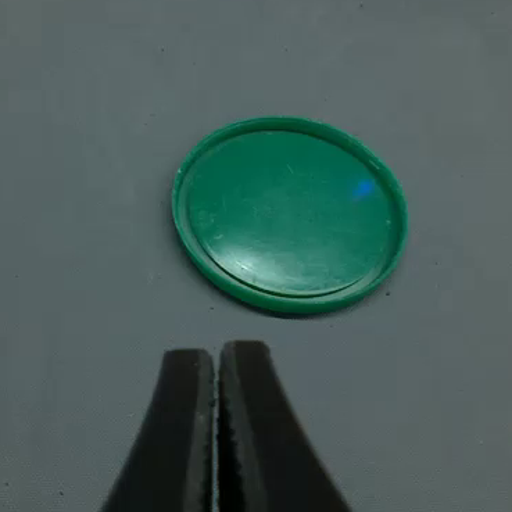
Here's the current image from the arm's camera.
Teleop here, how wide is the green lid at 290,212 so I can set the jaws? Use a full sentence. From the image, the width of the green lid at 290,212 is estimated at 0.089 metres.
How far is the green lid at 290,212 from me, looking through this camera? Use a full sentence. In camera coordinates, the green lid at 290,212 has a depth of 0.320 metres.
